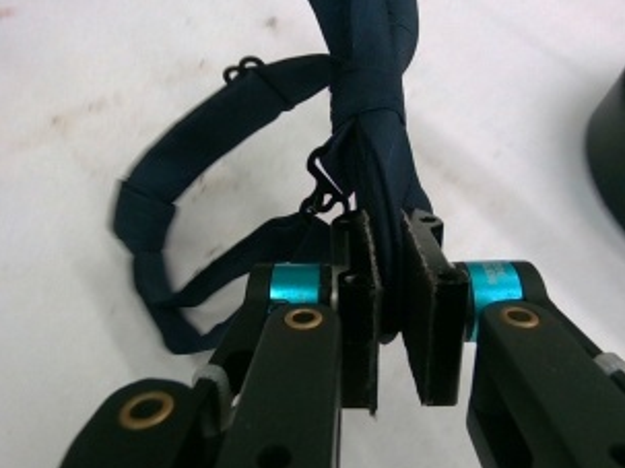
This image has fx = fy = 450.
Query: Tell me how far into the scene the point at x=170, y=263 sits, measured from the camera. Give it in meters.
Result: Approximately 0.161 meters.
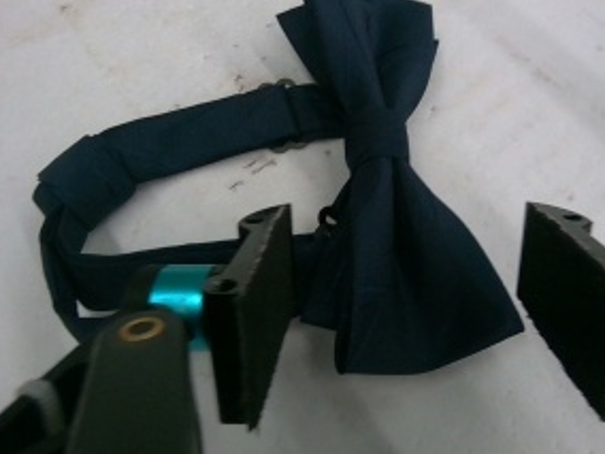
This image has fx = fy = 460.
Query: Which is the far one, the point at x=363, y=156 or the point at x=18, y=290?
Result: It's the point at x=18, y=290.
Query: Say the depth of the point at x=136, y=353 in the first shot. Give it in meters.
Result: 0.143 meters from the camera.
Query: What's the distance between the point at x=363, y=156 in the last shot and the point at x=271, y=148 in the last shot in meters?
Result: Best guess: 0.048 meters.
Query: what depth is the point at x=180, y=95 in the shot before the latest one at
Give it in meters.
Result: Approximately 0.208 meters.
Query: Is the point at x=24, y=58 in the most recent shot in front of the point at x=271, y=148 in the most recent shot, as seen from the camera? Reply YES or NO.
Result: NO.
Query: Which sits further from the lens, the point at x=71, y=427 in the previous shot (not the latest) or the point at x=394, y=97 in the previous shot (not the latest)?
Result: My answer is the point at x=71, y=427 in the previous shot (not the latest).
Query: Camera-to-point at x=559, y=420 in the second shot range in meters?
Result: I'd estimate 0.105 meters.
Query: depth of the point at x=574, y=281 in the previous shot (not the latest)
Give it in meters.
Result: It's 0.163 meters away.
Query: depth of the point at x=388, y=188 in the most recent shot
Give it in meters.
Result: It's about 0.098 meters away.
